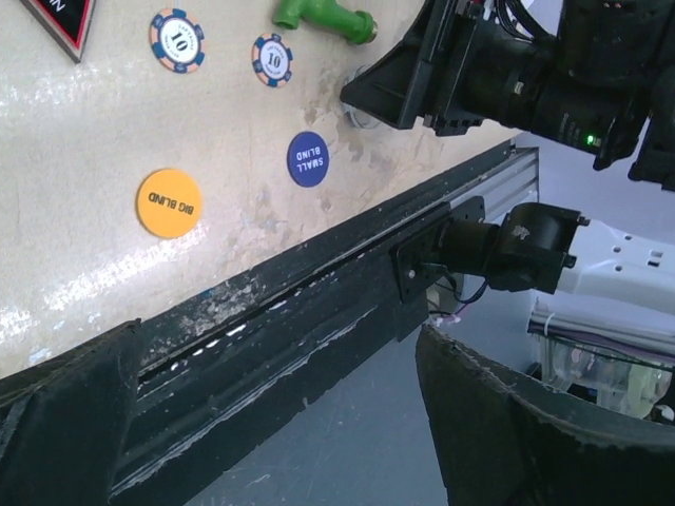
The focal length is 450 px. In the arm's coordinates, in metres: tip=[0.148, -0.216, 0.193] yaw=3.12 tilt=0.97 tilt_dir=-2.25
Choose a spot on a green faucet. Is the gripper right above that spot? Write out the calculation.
Green faucet: pixel (351, 26)
Where the gripper would land: (89, 265)
Gap right in the image: about 0.213 m
Gap up in the image: about 0.188 m
Image right, in the arm's axes = (cos(yaw), sin(yaw)) = (cos(3.12), sin(3.12)) = (-1.000, 0.022)
Image up, in the arm's axes = (-sin(yaw), cos(yaw)) = (-0.022, -1.000)
Move = gap right * image right + gap up * image up = 0.213 * (-1.000, 0.022) + 0.188 * (-0.022, -1.000) = (-0.217, -0.183) m
New position = tip + move = (0.148, -0.216) + (-0.217, -0.183) = (-0.069, -0.399) m
Distance to move = sqrt((-0.217)^2 + (-0.183)^2) = 0.284 m
Lined up (within 0.02 m)? 0.284 >= 0.02, so no
